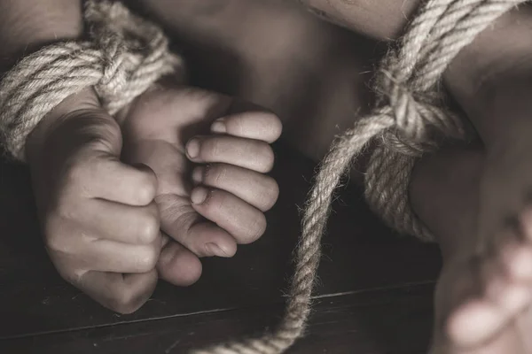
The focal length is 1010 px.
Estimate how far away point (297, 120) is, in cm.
49.7
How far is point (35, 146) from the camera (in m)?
0.457
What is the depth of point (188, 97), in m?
0.470
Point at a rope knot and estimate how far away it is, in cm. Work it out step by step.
Position in the image: (415, 117)
Endpoints: (379, 79), (437, 146)
Apparent size = sqrt((437 - 379)^2 + (146 - 79)^2) = 89 px
Physical size: about 3.7 cm
Distance from the camera = focal length * physical size / apparent size = 1010 * 3.7 / 89 = 42.0 cm
